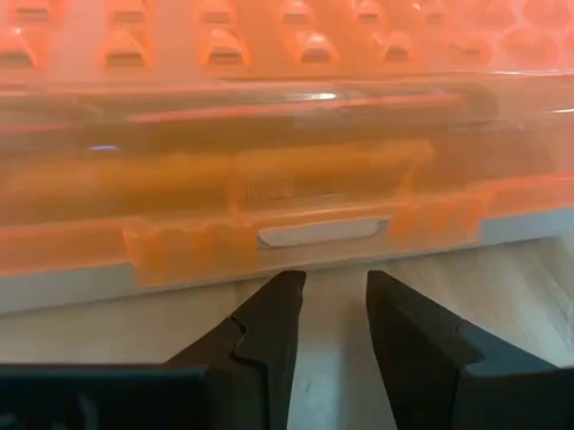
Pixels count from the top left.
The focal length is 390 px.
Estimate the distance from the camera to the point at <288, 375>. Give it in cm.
8.6
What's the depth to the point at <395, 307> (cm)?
8.2
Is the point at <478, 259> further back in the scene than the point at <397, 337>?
Yep
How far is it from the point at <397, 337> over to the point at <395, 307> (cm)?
0.6
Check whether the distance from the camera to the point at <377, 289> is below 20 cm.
Yep
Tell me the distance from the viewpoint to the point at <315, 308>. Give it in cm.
11.6
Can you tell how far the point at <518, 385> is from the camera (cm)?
4.5
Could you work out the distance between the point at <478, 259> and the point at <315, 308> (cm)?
6.2
